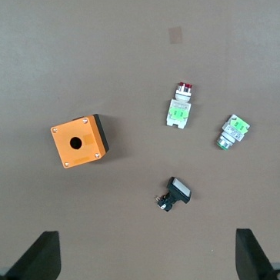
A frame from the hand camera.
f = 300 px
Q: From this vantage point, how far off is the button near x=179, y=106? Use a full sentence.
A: The camera depth at the button near x=179, y=106 is 54 centimeters.
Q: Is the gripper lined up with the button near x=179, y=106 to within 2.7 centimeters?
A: no
